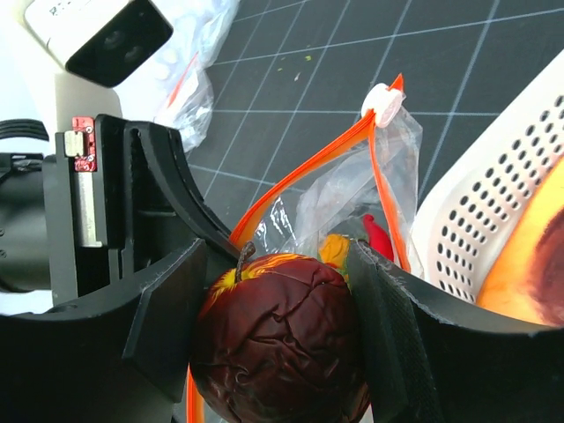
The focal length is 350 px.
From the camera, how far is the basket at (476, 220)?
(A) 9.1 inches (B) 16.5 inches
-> (A)
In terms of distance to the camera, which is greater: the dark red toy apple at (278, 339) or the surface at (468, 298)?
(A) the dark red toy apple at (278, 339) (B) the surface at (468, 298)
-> (B)
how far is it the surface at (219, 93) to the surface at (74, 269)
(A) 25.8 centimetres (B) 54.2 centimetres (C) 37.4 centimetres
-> (B)
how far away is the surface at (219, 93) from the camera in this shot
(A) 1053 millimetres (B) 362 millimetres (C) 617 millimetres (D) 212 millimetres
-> (C)
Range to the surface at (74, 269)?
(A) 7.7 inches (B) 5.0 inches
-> (B)
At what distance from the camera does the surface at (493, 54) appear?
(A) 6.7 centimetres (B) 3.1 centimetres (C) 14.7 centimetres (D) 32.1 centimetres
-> (D)
